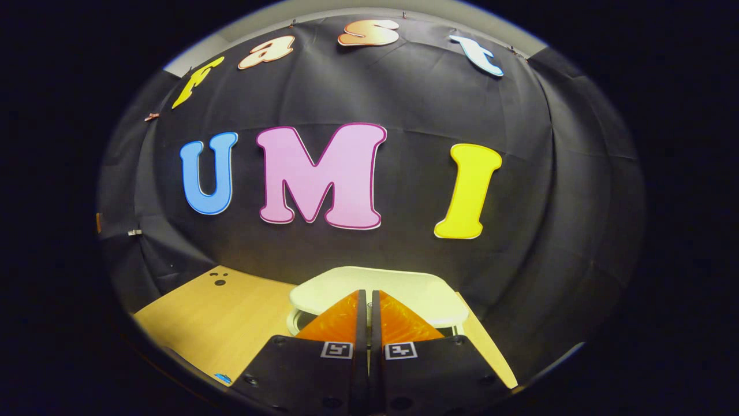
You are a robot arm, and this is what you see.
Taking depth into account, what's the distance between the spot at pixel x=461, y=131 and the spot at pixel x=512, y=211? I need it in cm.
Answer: approximately 32 cm
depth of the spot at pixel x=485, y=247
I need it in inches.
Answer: approximately 20 in
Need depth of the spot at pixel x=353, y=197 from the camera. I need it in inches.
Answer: approximately 18 in
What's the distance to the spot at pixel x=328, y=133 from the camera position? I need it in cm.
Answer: approximately 41 cm
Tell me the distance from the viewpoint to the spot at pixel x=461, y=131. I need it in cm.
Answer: approximately 39 cm
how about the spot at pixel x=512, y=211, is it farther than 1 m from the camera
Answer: no
